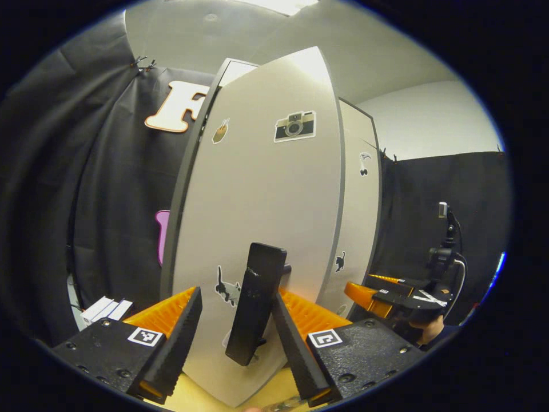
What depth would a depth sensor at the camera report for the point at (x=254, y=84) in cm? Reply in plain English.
Around 23.1 centimetres.

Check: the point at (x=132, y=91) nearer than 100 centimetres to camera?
yes

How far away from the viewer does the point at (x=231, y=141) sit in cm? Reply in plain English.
It's roughly 22.6 centimetres from the lens.

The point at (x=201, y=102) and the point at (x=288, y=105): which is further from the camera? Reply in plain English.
The farther one is the point at (x=201, y=102).

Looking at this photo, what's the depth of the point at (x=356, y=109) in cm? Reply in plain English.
It's roughly 47.6 centimetres from the lens.

